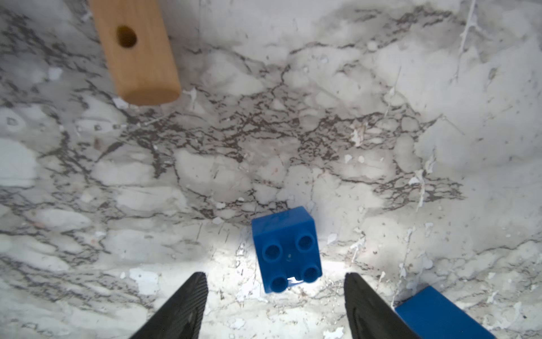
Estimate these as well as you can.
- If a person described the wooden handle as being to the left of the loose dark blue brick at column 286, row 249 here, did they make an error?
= no
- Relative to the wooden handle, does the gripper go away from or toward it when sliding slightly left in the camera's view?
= toward
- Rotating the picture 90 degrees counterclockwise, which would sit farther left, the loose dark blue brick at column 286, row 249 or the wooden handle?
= the wooden handle
